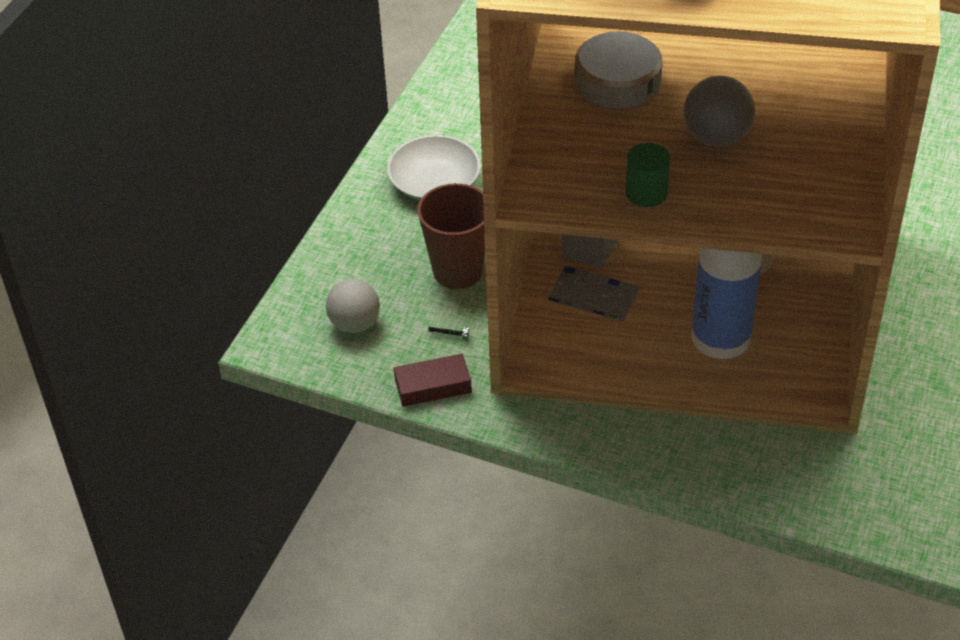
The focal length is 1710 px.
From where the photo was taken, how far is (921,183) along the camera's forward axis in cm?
193.8

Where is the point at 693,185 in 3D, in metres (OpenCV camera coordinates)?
(0.198, -0.125, 1.586)

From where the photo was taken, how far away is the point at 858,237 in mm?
1534

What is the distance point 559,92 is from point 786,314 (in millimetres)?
346

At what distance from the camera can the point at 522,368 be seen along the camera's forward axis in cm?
175.5

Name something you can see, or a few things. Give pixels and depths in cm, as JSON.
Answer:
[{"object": "ball", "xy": [352, 306], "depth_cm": 176.8}, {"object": "bowl", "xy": [432, 164], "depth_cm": 197.7}]

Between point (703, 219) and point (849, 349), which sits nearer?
point (703, 219)

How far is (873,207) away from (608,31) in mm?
349

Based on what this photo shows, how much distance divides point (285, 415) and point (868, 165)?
1.256m

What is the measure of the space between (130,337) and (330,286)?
353mm

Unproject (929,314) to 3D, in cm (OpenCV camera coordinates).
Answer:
(47.4, -0.6, 180.3)

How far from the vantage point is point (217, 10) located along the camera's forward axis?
206.8cm

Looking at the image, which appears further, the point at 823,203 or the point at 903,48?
the point at 823,203

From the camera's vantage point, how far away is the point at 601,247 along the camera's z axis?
5.988 feet

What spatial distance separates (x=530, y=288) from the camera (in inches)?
72.09

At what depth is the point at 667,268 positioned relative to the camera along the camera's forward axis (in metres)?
1.845

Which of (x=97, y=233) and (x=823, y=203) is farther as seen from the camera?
(x=97, y=233)

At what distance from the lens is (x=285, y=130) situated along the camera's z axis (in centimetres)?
234.4
